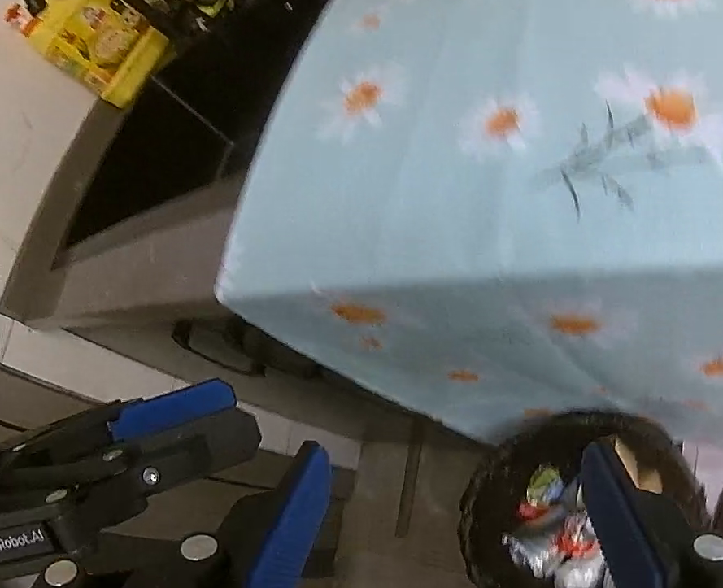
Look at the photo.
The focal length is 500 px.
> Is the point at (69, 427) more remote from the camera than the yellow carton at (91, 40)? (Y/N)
N
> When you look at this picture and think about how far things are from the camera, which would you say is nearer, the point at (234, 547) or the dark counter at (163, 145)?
the point at (234, 547)
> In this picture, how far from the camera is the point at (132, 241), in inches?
15.8 in
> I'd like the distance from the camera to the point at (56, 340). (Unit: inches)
24.8 in
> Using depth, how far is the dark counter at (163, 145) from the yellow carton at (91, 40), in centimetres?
21.1 cm
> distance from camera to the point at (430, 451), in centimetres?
108.3 cm
